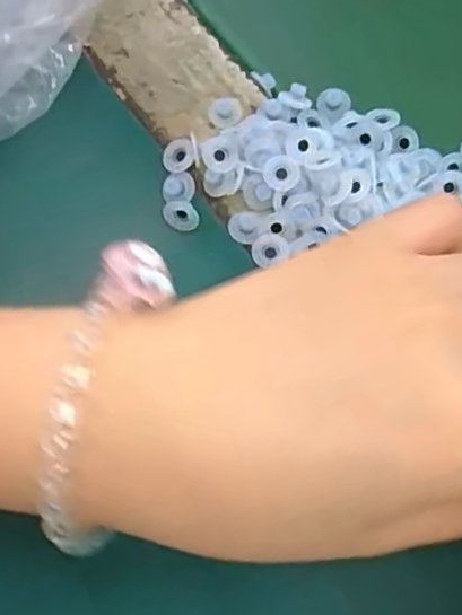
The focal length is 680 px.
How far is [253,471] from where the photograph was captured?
0.473 ft

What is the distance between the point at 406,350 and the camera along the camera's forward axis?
0.14m

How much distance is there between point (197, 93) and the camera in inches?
10.64

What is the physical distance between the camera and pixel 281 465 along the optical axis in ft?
0.47

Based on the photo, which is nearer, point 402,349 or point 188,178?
point 402,349

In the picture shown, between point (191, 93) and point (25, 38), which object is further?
point (191, 93)

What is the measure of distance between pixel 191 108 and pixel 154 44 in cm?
3.5

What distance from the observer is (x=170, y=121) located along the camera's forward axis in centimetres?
26.9

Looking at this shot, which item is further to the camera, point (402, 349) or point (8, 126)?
point (8, 126)

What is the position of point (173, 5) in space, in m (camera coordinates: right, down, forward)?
(-0.024, -0.126, 0.284)

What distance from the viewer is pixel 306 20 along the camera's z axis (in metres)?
0.35

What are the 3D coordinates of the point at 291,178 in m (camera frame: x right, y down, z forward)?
(0.022, -0.047, 0.247)

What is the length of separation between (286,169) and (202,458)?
13.4cm

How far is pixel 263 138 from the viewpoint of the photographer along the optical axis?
251 mm

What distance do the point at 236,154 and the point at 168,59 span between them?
57 mm

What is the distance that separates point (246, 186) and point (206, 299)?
0.09 metres

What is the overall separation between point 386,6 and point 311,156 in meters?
0.13

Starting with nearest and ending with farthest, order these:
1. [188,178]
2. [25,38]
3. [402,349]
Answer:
[402,349] < [25,38] < [188,178]

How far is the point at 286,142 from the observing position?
250 mm

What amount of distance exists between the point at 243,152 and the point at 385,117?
6.0 cm

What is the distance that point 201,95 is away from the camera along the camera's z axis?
27.0 centimetres

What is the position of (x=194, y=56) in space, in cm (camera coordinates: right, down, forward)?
(-1.4, -10.1, 27.6)

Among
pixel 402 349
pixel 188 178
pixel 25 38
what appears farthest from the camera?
pixel 188 178
